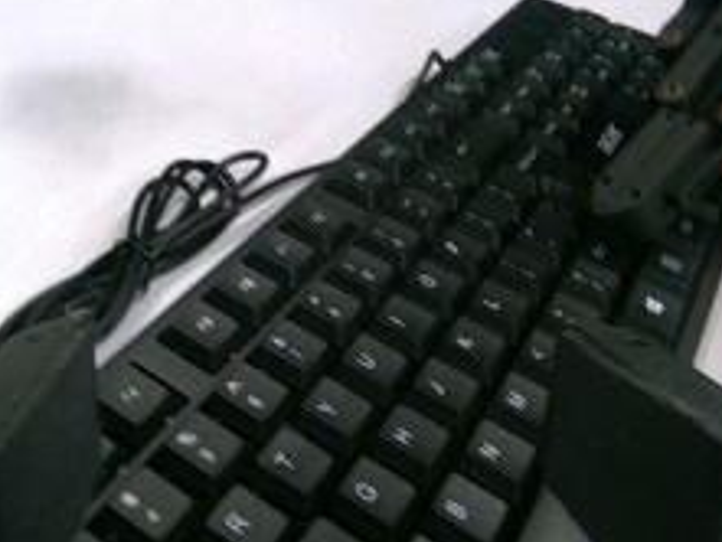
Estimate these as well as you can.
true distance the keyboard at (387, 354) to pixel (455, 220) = 0.07 meters
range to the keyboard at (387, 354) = 0.19 meters
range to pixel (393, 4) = 0.40 meters
